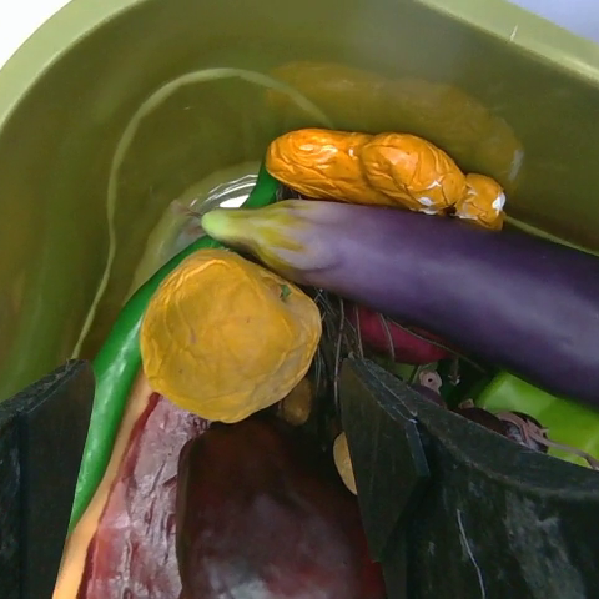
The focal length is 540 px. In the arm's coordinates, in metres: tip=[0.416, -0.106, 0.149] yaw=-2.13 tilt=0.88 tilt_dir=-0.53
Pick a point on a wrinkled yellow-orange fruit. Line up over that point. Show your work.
Wrinkled yellow-orange fruit: pixel (232, 325)
Where the gripper would land: (220, 363)
Error right in the image ≈ 0.004 m
Error up in the image ≈ 0.012 m
Image right, in the arm's axes = (cos(yaw), sin(yaw)) = (cos(-2.13), sin(-2.13)) = (-0.531, -0.848)
Image up, in the arm's axes = (-sin(yaw), cos(yaw)) = (0.848, -0.531)
Move = error right * image right + error up * image up = 0.004 * (-0.531, -0.848) + 0.012 * (0.848, -0.531) = (0.008, -0.010) m
Goal = tip + move = (0.416, -0.106) + (0.008, -0.010) = (0.424, -0.116) m
Length of the move = sqrt(0.008^2 + (-0.010)^2) = 0.013 m
Lined up before the move (within 0.02 m)? 0.013 < 0.02, so yes
